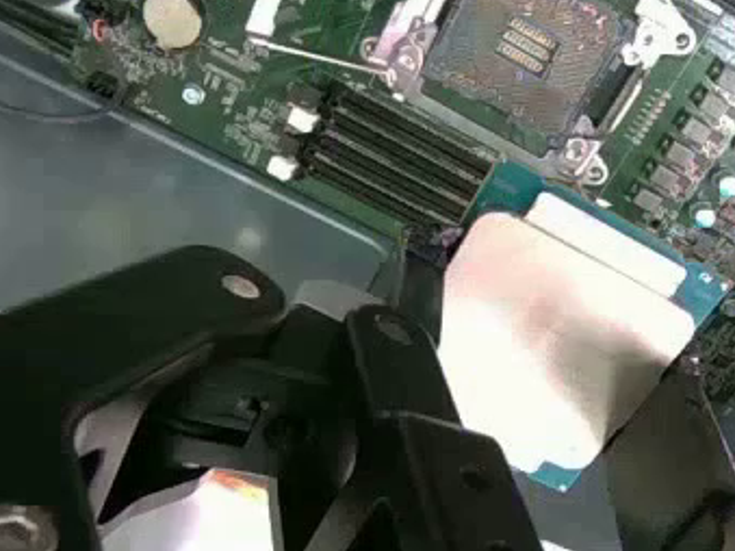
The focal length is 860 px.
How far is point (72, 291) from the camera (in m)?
0.09
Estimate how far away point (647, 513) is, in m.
0.14
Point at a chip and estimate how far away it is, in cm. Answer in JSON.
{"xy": [527, 44], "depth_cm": 27.0}
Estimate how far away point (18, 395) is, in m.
0.07
